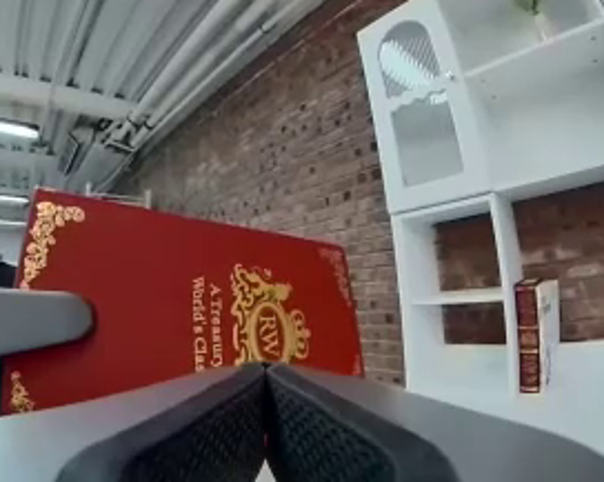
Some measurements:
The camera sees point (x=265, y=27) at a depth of 1698 millimeters.
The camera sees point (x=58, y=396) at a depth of 145 millimeters.
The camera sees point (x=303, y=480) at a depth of 90 millimeters.
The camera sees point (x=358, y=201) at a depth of 1446 millimeters.
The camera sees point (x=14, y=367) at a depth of 135 millimeters.
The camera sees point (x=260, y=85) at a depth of 1967 millimeters.
